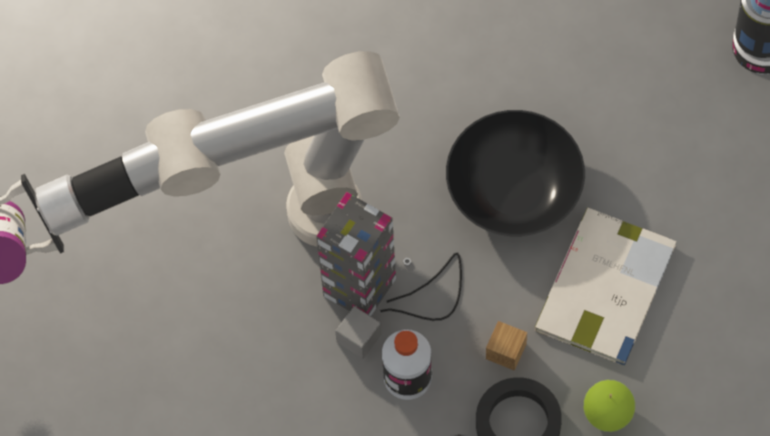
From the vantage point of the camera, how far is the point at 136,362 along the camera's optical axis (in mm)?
3815

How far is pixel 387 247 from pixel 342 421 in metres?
0.239

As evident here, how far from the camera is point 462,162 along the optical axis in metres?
3.888

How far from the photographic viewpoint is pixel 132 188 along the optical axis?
3.639m

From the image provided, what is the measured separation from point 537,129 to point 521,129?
0.069ft

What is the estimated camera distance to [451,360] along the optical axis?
3806 millimetres

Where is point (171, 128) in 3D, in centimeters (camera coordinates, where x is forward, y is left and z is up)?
(362.7, 26.7, 11.2)

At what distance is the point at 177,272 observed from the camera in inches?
152.17

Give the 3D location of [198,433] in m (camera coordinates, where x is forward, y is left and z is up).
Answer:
(3.773, 0.242, -0.280)

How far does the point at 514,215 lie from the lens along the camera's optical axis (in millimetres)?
3882

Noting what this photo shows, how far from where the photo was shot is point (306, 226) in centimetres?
384.9

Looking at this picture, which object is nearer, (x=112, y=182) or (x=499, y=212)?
(x=112, y=182)

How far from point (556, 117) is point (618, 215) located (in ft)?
0.547

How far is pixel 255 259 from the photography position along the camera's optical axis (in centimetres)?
387.0

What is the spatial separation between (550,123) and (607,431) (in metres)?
0.431
